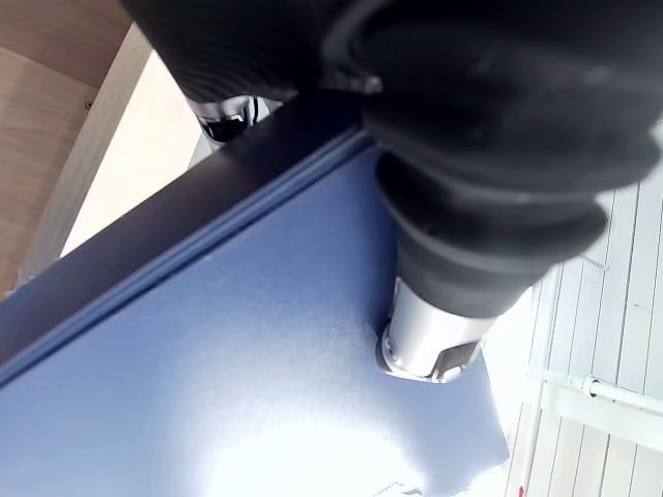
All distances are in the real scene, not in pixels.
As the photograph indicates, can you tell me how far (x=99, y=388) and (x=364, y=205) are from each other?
8.9cm

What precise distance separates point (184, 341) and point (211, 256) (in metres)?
0.028

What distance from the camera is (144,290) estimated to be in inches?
3.14

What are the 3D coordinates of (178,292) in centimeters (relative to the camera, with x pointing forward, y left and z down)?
(8.2, 4.2, 0.9)

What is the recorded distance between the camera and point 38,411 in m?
0.085

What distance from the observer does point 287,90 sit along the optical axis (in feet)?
0.251

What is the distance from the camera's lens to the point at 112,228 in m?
0.102

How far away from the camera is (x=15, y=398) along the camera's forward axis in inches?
3.21

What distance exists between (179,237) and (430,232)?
6.0 cm

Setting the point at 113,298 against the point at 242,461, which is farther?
the point at 242,461

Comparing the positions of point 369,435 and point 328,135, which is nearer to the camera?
point 328,135

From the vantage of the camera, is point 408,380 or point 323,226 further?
point 408,380

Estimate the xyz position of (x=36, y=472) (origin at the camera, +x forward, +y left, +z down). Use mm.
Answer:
(93, 92, 65)

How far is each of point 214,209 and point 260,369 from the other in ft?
0.168

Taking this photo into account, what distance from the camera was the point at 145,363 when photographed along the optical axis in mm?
88

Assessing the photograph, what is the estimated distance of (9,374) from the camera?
3.12 inches

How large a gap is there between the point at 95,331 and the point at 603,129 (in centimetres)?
11.4

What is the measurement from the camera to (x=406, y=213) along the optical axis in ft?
0.216

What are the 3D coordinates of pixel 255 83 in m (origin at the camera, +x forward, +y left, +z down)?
(0.075, 0.020, -0.041)

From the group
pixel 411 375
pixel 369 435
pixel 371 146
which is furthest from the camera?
pixel 369 435

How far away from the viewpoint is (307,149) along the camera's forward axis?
77mm

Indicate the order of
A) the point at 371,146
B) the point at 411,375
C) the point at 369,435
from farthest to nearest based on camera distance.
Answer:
the point at 369,435
the point at 411,375
the point at 371,146

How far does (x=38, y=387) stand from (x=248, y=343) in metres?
0.054
